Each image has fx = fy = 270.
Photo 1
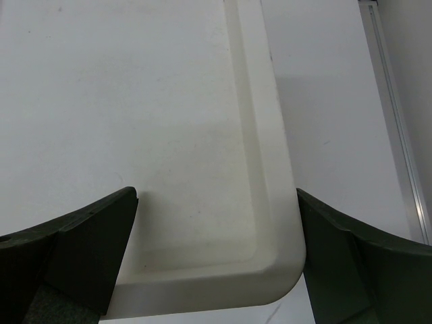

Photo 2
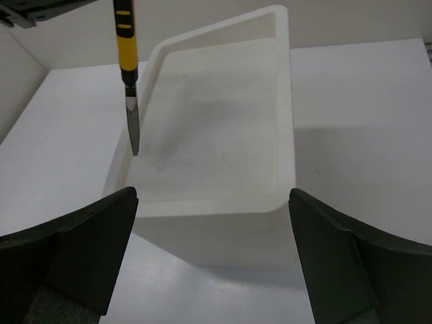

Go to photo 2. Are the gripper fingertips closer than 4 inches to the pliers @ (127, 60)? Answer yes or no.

No.

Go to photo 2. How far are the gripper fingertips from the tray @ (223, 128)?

5.9 inches.

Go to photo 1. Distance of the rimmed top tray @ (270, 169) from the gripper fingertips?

1.5 inches.

